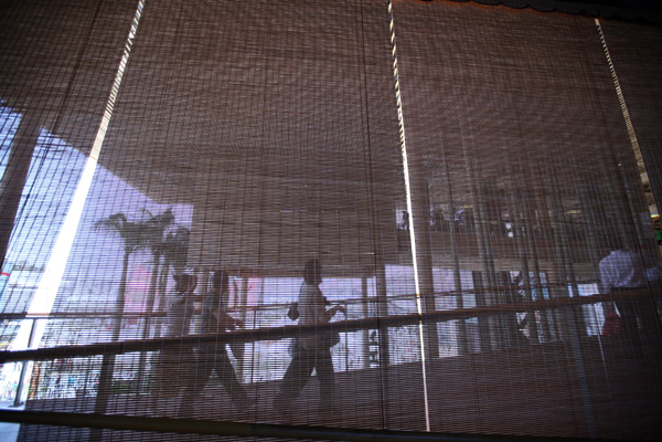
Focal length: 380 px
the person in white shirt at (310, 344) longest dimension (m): 1.7
